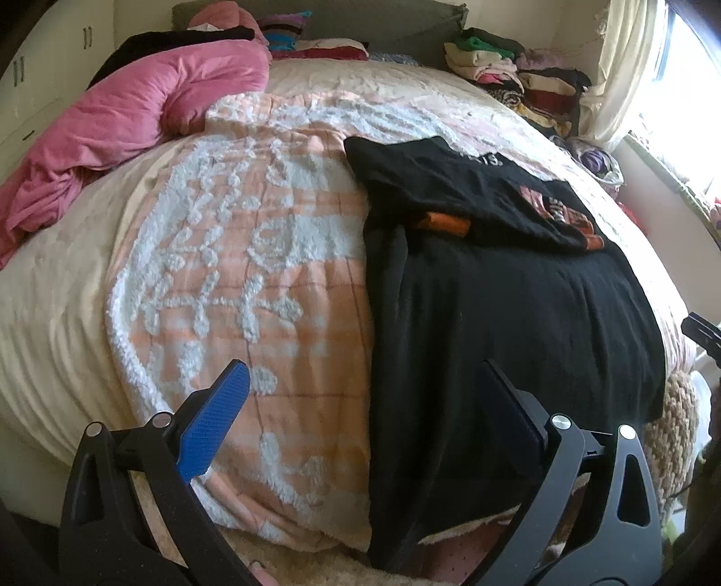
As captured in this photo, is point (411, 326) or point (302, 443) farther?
point (411, 326)

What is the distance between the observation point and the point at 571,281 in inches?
8.94

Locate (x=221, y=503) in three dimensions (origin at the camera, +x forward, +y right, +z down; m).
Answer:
(0.113, -0.083, 0.129)

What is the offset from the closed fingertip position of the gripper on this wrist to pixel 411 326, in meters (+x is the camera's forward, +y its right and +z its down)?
(0.044, 0.033, -0.010)

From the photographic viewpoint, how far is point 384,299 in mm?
172

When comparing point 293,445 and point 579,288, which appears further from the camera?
point 579,288

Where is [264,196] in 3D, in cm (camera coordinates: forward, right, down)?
(26.2, -9.7, -9.3)

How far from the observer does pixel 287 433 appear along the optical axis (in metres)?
0.145

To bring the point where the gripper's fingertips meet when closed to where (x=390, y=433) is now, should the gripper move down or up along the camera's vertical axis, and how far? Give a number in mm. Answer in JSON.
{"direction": "down", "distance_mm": 44}

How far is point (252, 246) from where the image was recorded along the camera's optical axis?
8.52 inches

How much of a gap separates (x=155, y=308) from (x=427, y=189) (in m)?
0.266

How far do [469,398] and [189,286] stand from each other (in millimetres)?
212

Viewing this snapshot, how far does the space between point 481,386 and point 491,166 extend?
37.9 centimetres

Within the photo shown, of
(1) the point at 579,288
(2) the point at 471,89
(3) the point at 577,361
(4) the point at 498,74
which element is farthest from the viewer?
(4) the point at 498,74

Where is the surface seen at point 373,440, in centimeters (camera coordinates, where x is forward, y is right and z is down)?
(13.5, 0.7, 8.3)

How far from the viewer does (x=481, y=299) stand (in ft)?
0.633

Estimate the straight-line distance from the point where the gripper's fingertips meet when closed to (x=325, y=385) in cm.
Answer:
4.3

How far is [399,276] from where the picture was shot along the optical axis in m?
0.188

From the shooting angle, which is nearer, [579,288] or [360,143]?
[579,288]

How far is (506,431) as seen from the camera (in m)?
0.075

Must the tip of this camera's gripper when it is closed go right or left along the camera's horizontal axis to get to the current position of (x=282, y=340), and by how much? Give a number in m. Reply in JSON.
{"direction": "left", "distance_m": 0.049}

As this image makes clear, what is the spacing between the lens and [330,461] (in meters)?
0.140

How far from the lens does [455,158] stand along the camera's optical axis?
350 millimetres

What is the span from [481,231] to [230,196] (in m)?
0.255

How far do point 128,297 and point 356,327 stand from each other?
189 mm

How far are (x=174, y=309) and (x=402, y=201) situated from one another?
0.668ft

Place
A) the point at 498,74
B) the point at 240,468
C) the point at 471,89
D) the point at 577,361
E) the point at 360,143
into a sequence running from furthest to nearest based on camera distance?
the point at 498,74 > the point at 471,89 > the point at 360,143 > the point at 577,361 > the point at 240,468
